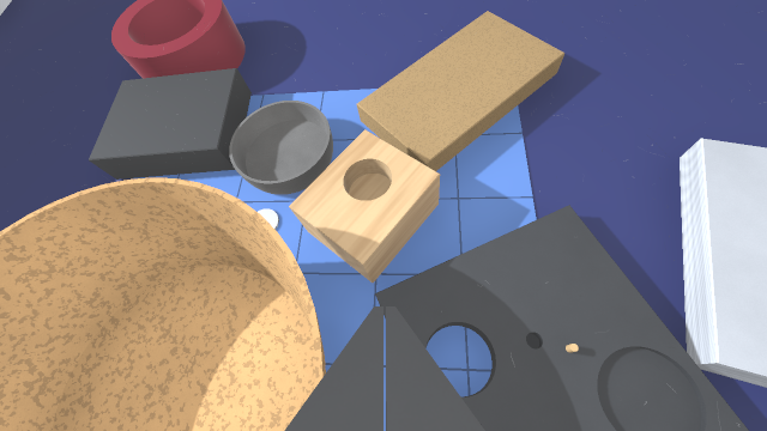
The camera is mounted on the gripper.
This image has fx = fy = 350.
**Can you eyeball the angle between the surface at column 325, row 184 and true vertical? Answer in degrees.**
90 deg

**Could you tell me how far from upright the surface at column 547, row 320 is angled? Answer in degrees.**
90 deg

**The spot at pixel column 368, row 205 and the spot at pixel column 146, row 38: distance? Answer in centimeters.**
32.0 centimeters

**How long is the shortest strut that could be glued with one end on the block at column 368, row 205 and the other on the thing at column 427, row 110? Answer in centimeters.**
1.2 centimeters

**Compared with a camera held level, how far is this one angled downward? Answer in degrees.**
63 deg

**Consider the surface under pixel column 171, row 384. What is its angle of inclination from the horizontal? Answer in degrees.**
0 deg

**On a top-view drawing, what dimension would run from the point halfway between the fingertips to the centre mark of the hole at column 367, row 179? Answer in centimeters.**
10.7 centimeters

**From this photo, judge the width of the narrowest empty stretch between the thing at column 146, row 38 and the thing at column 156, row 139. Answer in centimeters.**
0.5 centimeters

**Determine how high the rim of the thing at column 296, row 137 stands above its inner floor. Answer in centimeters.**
1.9 centimeters

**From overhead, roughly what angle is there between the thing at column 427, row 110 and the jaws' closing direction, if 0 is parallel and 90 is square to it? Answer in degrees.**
40 deg

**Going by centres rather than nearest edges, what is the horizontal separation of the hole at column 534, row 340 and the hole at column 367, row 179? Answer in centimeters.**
13.9 centimeters

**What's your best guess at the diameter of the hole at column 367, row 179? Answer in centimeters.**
3.3 centimeters

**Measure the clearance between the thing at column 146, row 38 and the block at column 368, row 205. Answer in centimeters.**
19.1 centimeters

